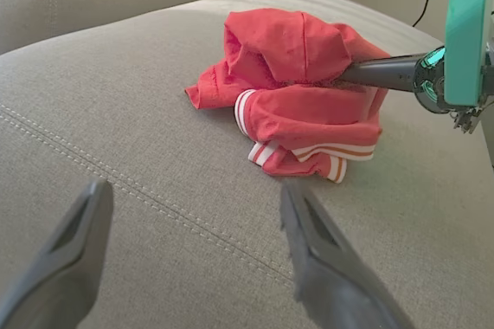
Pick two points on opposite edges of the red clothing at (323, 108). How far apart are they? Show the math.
Real size ≈ 14.4 cm
Edges: (225, 52), (378, 139)
Apparent size = sqrt((378 - 225)^2 + (139 - 52)^2) = 176 px
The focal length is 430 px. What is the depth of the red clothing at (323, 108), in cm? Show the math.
Depth = focal length * real size / apparent size = 430 * 14.4 / 176 = 35.2 cm
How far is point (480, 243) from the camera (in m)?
0.34
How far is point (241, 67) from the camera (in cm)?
35.5
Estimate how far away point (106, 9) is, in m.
0.70
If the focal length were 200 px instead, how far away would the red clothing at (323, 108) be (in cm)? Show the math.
Depth = focal length * real size / apparent size = 200 * 14.4 / 176 = 16.4 cm
